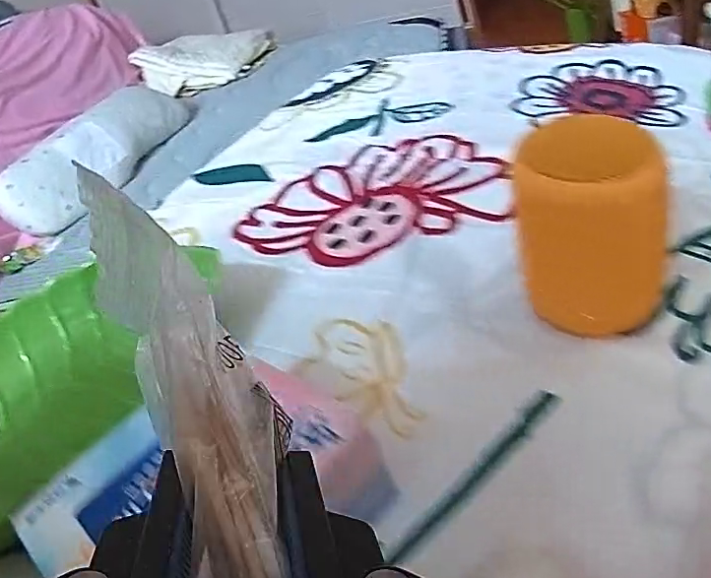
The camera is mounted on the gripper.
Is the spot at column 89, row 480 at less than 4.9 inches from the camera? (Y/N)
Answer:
N
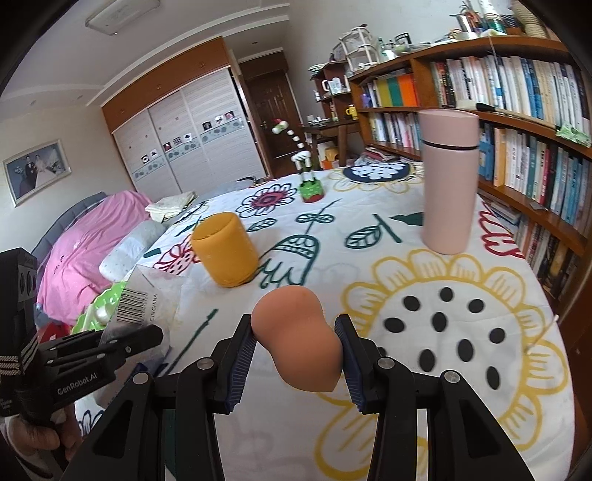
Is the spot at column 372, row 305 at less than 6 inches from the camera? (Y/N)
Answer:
N
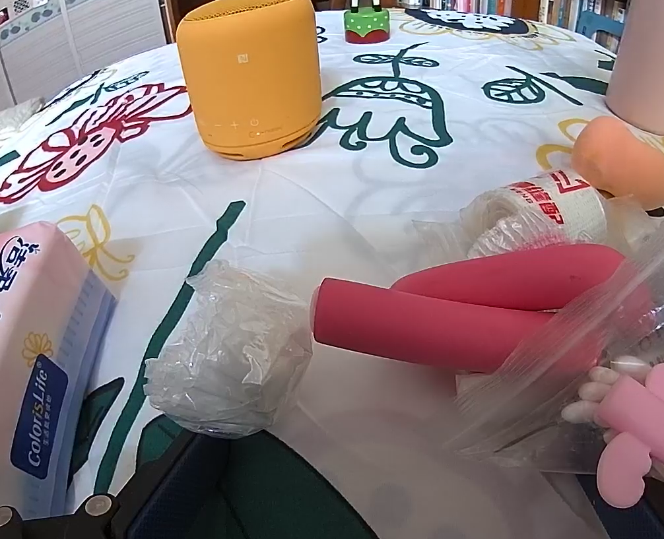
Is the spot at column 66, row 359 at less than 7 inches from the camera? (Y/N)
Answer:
Y
